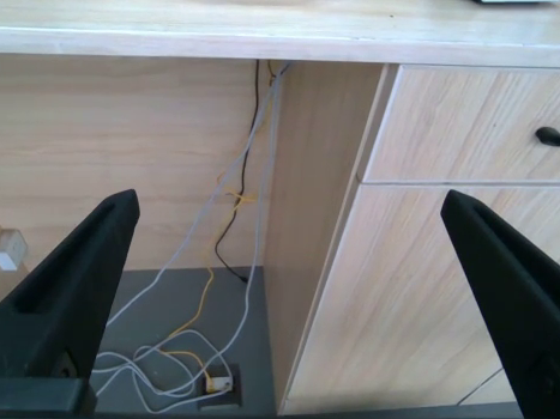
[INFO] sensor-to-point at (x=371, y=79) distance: 0.38 m
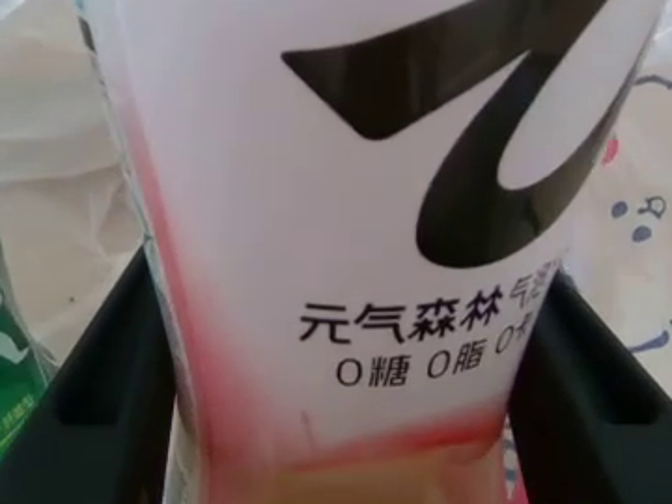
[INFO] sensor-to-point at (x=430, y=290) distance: 0.07 m
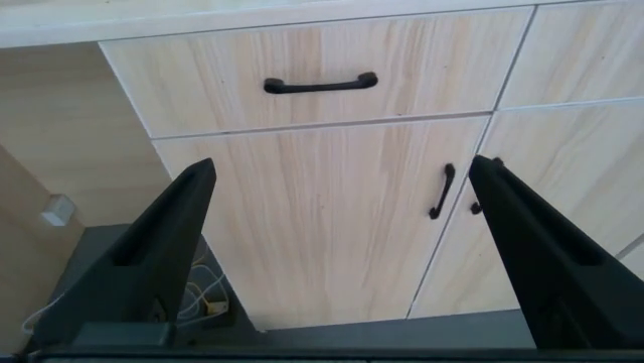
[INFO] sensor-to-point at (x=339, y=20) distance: 0.35 m
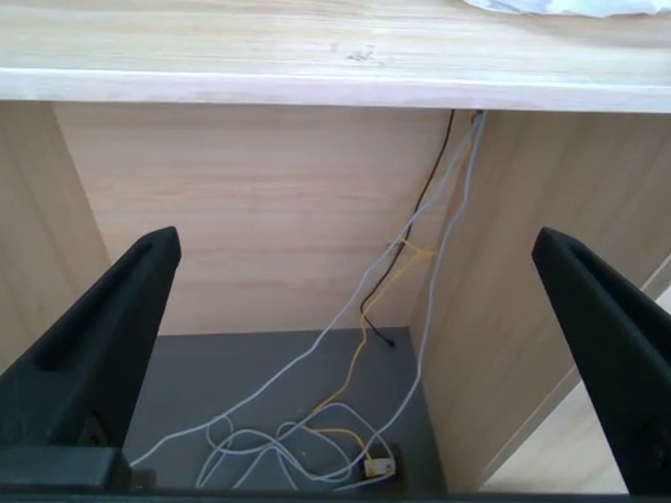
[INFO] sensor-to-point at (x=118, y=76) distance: 0.28 m
